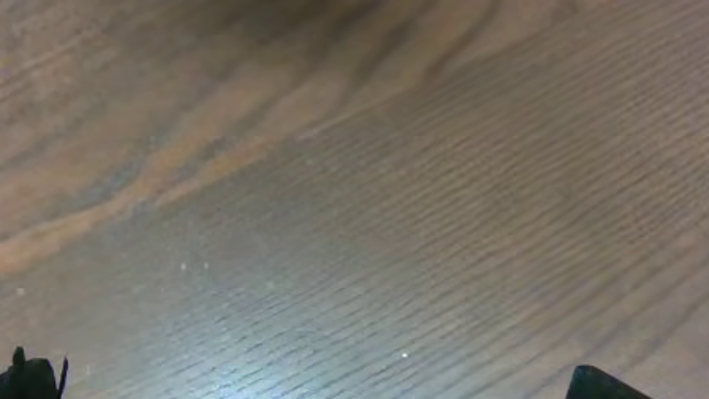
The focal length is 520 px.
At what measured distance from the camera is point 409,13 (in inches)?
9.66

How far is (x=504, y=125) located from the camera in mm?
250

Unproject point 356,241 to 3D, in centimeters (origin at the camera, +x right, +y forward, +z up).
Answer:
(0.1, 24.6, -2.0)

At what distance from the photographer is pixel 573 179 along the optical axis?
0.253 meters

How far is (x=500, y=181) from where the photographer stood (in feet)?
0.822

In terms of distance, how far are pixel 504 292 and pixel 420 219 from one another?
5.4cm

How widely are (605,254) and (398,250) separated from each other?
9.9 centimetres

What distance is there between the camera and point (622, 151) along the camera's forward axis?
0.836ft

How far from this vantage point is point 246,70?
0.240m

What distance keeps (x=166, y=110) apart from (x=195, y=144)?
0.070ft

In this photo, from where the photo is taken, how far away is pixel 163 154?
9.37 inches

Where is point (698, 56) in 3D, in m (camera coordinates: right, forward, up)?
(0.161, 0.256, 0.067)

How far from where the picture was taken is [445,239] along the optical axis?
24.9cm

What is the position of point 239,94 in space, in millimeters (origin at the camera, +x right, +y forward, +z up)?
(-54, 240, 50)

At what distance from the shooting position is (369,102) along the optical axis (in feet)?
0.803

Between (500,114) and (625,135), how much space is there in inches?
2.37

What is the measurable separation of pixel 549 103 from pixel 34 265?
25.9cm

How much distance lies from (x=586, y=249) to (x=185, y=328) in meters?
0.196
